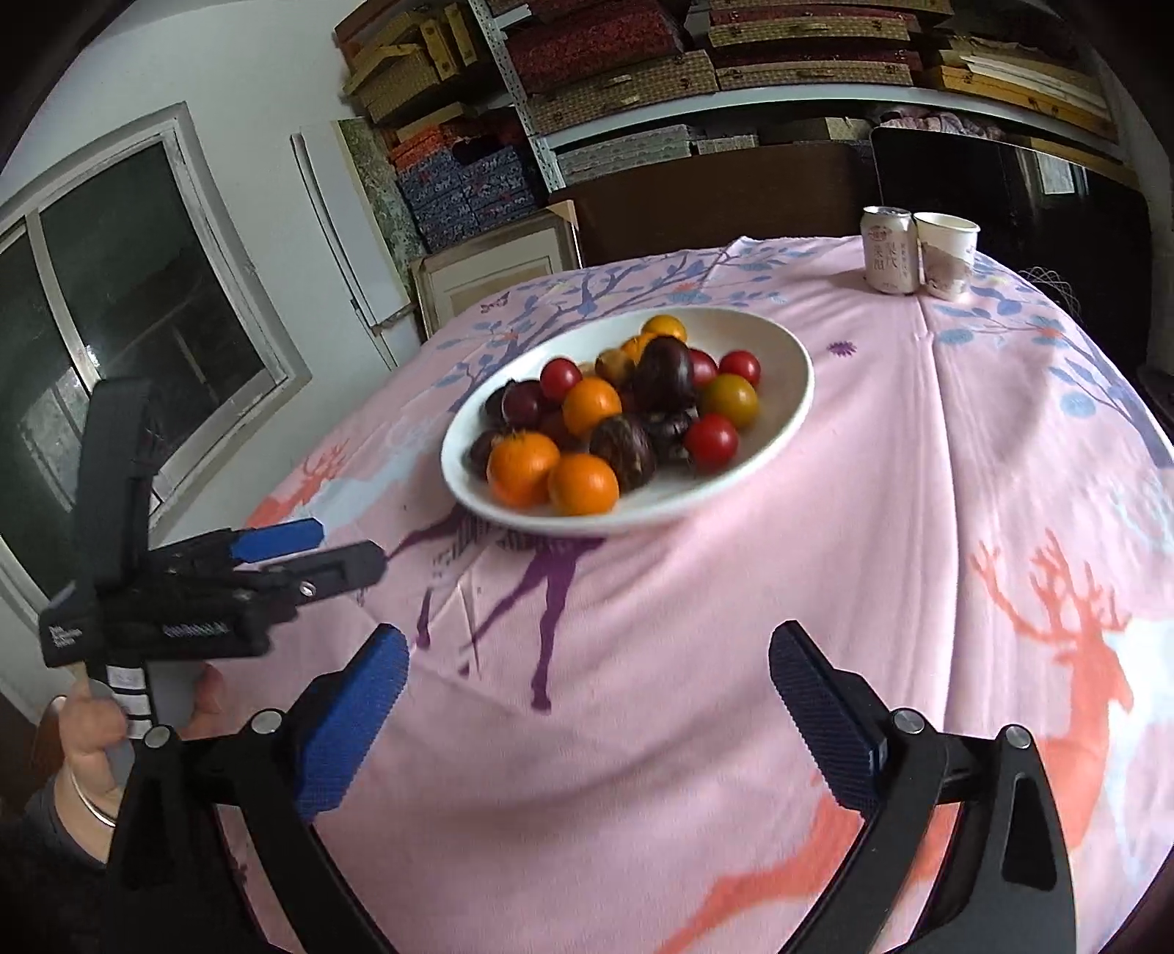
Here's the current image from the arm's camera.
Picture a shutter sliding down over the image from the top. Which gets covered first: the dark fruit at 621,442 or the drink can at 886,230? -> the drink can
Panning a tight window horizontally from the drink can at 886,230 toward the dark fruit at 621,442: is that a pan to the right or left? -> left
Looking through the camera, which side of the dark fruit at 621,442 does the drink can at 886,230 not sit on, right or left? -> left
